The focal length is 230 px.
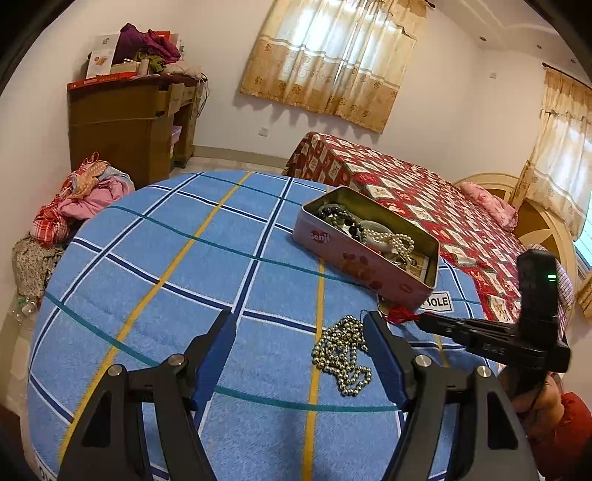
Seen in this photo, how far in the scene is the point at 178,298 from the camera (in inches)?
7.19

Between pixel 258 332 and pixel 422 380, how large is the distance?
0.149m

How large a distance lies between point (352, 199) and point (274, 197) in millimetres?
137

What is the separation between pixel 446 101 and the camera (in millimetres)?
1794

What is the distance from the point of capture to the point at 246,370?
156mm

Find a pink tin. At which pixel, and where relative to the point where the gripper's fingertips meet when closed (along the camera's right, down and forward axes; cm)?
(333, 244), offset (4.3, -4.7, 14.6)

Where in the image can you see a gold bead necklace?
(342, 359)

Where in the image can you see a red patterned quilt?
(426,192)

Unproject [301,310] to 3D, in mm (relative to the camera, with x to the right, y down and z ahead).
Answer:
(3, 54, 219)

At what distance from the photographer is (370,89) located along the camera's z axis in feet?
5.610

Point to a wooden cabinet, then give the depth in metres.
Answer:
(126, 122), 0.697 metres

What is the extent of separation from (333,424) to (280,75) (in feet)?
7.281

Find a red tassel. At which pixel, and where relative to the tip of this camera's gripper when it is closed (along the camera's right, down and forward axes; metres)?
(400, 315), offset (0.121, 0.037, 0.115)

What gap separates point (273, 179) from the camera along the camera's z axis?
421mm

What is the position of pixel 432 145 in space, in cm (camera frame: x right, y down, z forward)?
(162.9, -133.8, 218.8)

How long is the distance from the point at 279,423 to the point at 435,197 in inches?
43.85

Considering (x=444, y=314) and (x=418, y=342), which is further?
(x=444, y=314)

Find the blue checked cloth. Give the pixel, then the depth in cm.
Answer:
(167, 266), 20.3 cm

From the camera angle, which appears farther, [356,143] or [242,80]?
[356,143]

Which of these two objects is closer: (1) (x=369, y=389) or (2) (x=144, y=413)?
(2) (x=144, y=413)

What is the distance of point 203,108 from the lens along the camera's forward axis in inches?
64.93

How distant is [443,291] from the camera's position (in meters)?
0.294

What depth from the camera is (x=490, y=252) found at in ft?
2.106
